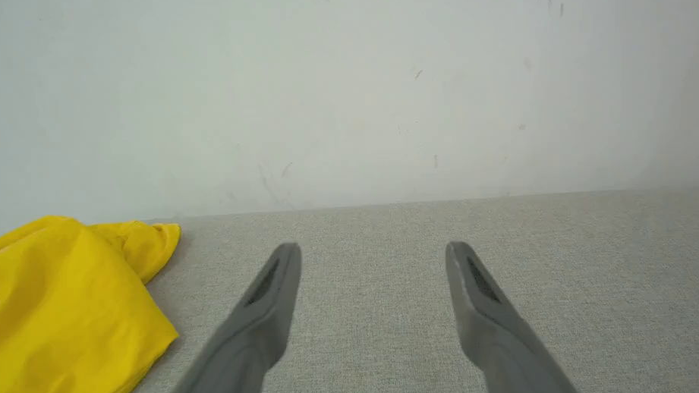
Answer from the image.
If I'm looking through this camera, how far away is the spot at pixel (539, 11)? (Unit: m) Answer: 0.448 meters
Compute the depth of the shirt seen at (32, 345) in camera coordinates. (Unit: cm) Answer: 26.8 centimeters
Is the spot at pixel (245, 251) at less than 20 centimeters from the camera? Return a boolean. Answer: false
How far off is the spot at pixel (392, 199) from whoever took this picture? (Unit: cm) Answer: 60.1 centimeters
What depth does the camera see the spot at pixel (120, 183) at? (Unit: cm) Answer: 60.9 centimeters
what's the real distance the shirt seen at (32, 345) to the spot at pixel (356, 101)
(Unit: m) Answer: 0.412 meters
